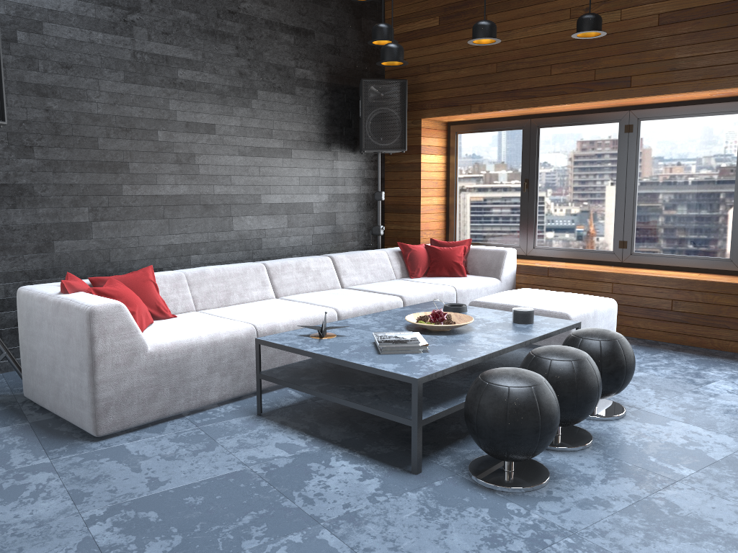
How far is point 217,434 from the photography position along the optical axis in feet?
10.6

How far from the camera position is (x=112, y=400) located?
124 inches

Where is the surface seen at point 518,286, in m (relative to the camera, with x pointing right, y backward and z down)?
(1.41, -6.02, 0.11)

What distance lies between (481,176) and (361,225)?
53.6 inches

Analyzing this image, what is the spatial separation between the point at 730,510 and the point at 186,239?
4.21 m

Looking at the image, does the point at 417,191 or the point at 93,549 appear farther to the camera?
the point at 417,191

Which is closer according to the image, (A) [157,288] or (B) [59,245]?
(A) [157,288]

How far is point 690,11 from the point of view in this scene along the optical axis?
4804 millimetres

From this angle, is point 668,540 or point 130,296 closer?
point 668,540

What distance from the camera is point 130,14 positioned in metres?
4.75

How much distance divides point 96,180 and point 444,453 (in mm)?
3269

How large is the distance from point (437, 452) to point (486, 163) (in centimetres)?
427

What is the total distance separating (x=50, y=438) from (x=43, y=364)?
18.9 inches

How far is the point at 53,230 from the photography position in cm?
449

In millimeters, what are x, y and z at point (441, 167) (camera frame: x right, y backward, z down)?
(784, -6918, -1167)

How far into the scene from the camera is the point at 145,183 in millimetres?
4964

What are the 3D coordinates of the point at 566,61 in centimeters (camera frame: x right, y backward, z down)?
(169, -549, -184)

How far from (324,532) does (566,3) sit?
192 inches

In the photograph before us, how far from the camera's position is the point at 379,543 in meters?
2.23

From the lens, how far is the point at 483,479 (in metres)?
2.67

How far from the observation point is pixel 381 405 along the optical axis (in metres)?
2.95

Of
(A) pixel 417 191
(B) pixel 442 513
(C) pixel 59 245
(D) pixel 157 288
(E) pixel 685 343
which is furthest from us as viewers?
(A) pixel 417 191

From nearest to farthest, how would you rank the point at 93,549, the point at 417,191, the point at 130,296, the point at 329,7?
the point at 93,549 < the point at 130,296 < the point at 329,7 < the point at 417,191
